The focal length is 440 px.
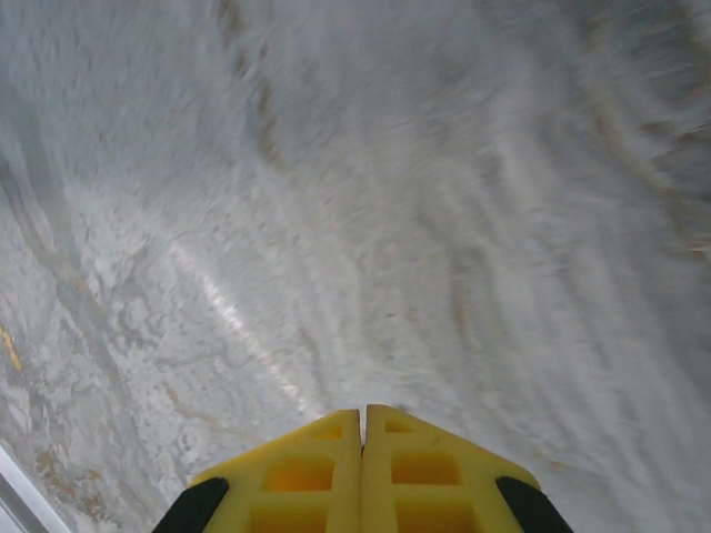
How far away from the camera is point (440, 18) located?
151 millimetres

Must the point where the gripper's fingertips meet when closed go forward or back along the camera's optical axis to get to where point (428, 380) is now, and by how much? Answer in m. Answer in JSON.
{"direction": "forward", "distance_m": 0.065}

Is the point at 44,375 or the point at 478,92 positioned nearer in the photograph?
the point at 478,92

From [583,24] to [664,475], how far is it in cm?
15.8

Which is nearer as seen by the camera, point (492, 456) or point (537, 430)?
point (492, 456)

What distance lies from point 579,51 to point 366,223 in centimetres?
9.3

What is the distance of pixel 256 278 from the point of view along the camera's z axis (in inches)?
6.46

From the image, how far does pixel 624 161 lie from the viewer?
14.6 cm

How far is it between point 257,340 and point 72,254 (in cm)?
8.3

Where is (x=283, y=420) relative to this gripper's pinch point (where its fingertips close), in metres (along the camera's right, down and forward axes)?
(-0.029, 0.024, 0.072)

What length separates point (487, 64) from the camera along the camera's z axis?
15.0cm

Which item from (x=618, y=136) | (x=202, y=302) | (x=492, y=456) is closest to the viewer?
(x=492, y=456)

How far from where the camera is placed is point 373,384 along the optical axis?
16.1 cm

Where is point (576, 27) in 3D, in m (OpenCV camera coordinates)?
(0.074, -0.081, 0.146)

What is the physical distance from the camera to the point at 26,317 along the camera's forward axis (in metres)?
0.177

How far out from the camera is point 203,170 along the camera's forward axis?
0.164m

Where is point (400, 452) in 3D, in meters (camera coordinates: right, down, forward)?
(0.007, 0.031, 0.072)

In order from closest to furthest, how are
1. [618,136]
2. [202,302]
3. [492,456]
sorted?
[492,456]
[618,136]
[202,302]

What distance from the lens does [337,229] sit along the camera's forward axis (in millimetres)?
159

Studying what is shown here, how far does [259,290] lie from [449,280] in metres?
0.071

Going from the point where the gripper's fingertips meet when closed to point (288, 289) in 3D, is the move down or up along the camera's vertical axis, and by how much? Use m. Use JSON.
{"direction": "up", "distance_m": 0.027}

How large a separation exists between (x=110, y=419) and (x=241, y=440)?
0.056 metres

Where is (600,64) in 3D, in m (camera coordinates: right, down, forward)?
(0.082, -0.068, 0.145)

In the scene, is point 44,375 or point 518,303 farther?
point 44,375

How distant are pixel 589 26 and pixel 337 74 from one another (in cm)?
8.7

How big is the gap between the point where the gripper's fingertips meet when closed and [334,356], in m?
0.069

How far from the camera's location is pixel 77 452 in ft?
0.583
